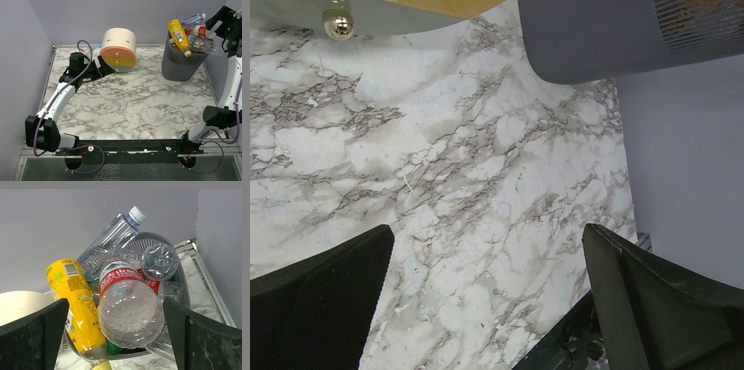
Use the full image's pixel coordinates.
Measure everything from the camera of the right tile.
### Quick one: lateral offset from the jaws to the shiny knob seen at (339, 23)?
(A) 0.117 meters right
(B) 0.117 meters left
B

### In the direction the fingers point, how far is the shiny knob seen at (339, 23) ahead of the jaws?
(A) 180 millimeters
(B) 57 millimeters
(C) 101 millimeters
A

